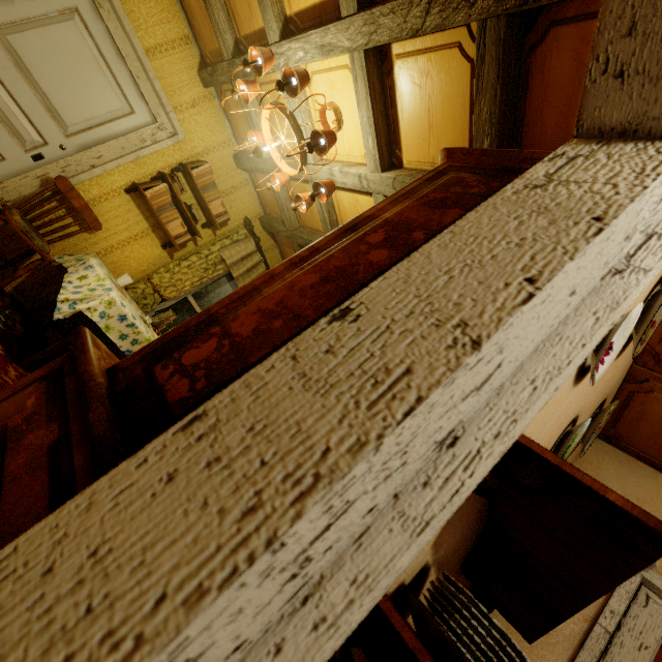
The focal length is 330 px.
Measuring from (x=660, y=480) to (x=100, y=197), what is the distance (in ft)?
17.3

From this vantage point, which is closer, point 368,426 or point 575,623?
point 368,426

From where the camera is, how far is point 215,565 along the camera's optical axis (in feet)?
1.03

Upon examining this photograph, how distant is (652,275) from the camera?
670 millimetres

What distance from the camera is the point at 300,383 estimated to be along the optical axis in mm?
452

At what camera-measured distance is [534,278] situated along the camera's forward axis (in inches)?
19.1

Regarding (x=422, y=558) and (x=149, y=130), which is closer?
(x=422, y=558)

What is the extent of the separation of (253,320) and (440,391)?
474 millimetres

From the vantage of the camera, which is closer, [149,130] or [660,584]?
[660,584]

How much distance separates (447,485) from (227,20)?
3.85m

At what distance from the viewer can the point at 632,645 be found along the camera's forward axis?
1.63 metres

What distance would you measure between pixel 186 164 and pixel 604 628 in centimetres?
483

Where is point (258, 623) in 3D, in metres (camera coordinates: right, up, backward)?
(-0.08, -0.32, -0.36)

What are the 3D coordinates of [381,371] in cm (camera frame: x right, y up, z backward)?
(7, -5, -43)

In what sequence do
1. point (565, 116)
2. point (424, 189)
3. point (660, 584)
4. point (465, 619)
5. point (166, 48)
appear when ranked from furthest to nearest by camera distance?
point (166, 48) → point (660, 584) → point (565, 116) → point (424, 189) → point (465, 619)

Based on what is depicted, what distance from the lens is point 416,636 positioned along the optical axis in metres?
0.50

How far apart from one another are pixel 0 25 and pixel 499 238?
171 inches

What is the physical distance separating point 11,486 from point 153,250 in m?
4.01

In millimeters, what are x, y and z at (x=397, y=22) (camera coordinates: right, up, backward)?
(331, 1530, -1641)

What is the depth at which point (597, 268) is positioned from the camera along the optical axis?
0.59 metres

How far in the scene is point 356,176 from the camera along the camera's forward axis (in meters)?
2.54

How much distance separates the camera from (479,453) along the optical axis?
472 millimetres

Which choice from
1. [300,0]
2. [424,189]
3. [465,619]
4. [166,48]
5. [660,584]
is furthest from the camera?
[166,48]
